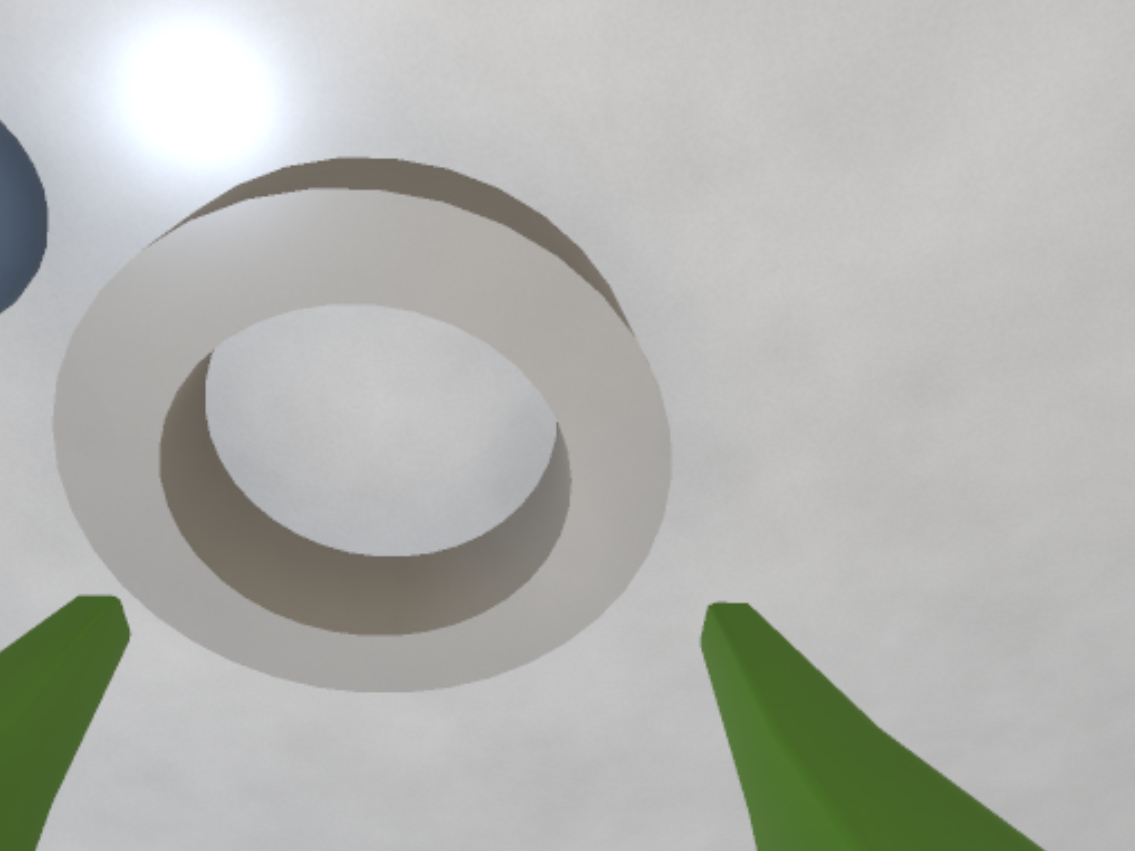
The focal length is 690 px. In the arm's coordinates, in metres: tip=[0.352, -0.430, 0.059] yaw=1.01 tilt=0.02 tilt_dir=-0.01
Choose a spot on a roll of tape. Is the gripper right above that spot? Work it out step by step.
Roll of tape: pixel (293, 581)
Going straight down, the gripper lands at: (430, 455)
Error right in the image ≈ -0.030 m
Error up in the image ≈ -0.024 m
Image right, in the arm's axes = (cos(yaw), sin(yaw)) = (cos(1.01), sin(1.01)) = (0.532, 0.847)
Image up, in the arm's axes = (-sin(yaw), cos(yaw)) = (-0.847, 0.532)
Move = error right × image right + error up × image up = -0.030 × (0.532, 0.847) + (-0.024) × (-0.847, 0.532) = (0.004, -0.038) m
Target = tip + move = (0.352, -0.430) + (0.004, -0.038) = (0.356, -0.468) m
Length of the move = √(0.004² + (-0.038)²) = 0.038 m
Lined up (within 0.02 m)? 0.038 ≥ 0.02, so no
